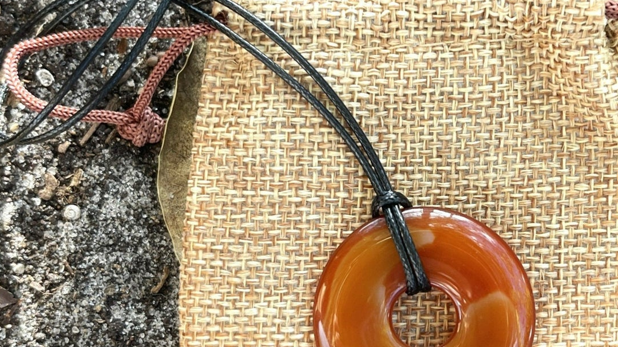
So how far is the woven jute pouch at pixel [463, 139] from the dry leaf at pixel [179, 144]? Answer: 6.0 cm
